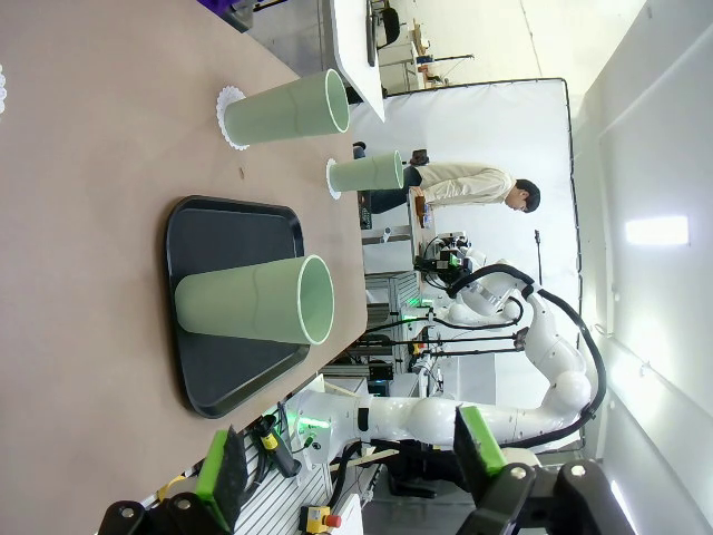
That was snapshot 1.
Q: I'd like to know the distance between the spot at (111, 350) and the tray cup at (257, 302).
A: As the crow flies, the spot at (111, 350) to the tray cup at (257, 302) is 14.7 cm.
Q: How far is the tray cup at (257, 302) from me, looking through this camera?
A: The camera sees the tray cup at (257, 302) at a depth of 36.3 cm.
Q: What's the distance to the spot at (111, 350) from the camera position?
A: The camera is separated from the spot at (111, 350) by 32.0 cm.
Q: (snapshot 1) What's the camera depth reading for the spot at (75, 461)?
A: Along the camera's viewing axis, the spot at (75, 461) is 25.8 cm out.
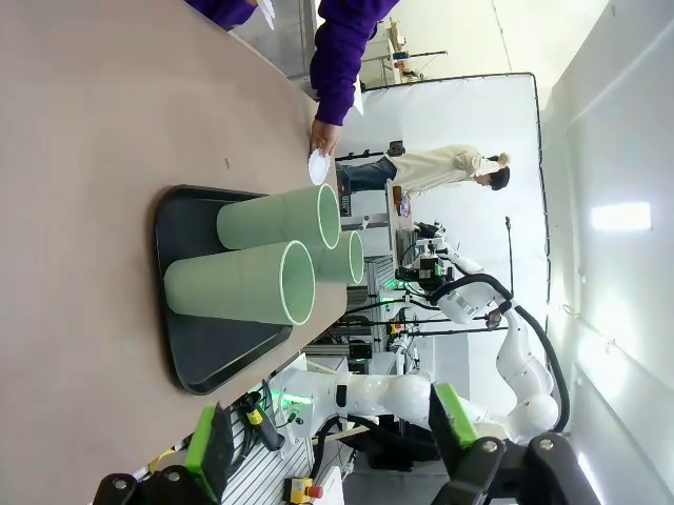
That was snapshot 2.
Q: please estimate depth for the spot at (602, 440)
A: The camera depth at the spot at (602, 440) is 262.4 cm.
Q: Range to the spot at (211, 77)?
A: From where the picture was taken, the spot at (211, 77) is about 51.6 cm away.
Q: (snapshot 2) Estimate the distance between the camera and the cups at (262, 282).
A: Looking through the camera, the cups at (262, 282) are about 35.3 cm away.
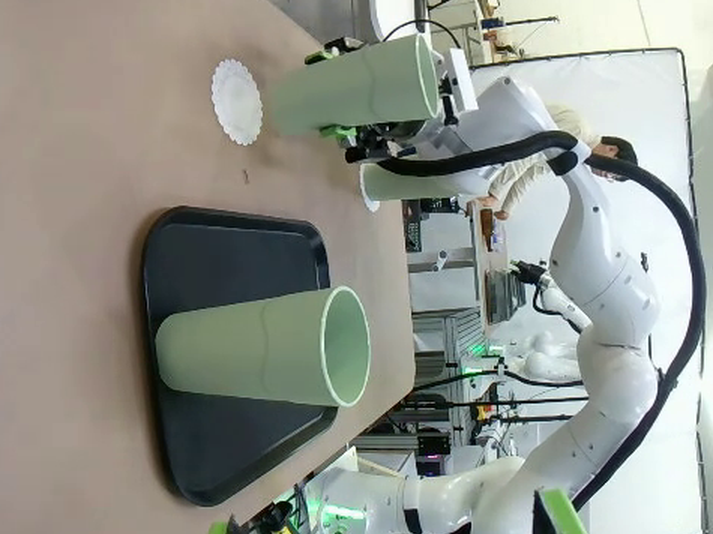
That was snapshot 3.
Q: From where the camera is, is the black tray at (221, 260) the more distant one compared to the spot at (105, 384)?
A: Yes.
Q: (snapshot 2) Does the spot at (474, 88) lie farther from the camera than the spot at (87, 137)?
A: Yes.
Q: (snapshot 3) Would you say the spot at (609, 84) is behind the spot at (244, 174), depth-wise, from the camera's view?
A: Yes.
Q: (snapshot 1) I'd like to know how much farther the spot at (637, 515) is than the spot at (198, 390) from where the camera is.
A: How much farther the spot at (637, 515) is than the spot at (198, 390) from the camera: 195.2 cm.
